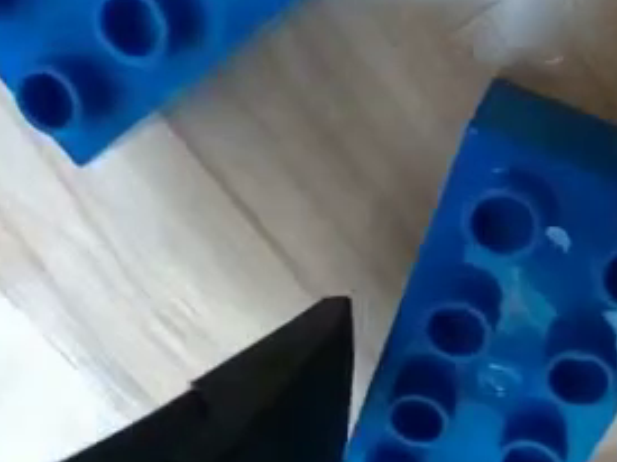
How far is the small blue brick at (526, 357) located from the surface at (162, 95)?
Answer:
roughly 5.3cm
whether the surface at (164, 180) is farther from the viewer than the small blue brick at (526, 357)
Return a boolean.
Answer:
true
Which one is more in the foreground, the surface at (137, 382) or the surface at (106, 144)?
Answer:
the surface at (106, 144)
